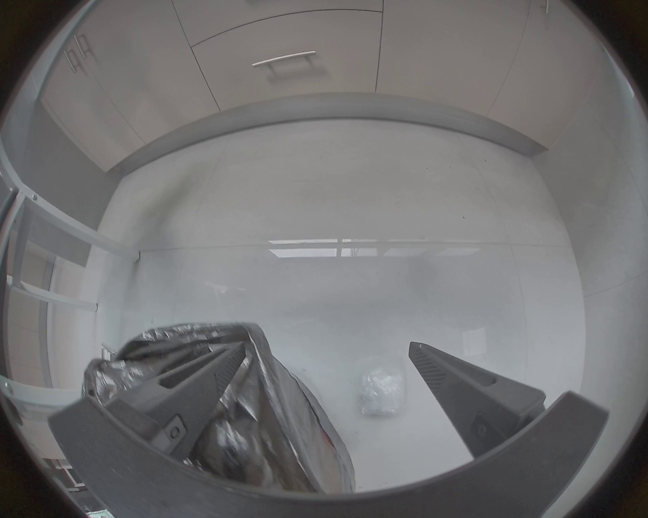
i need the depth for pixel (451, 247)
~31.3cm

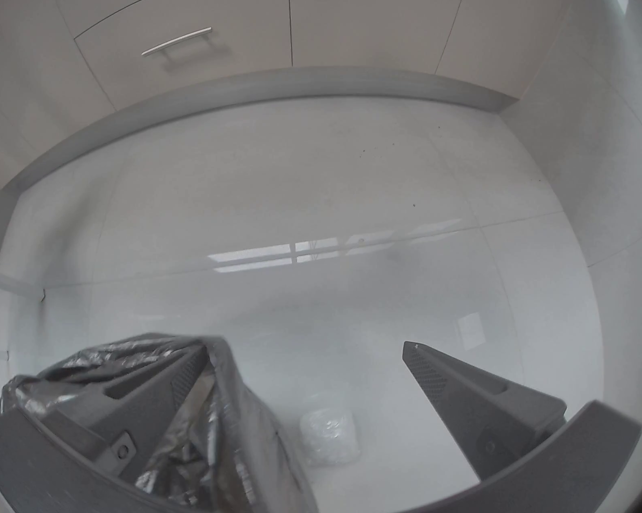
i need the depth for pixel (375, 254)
~33.6cm

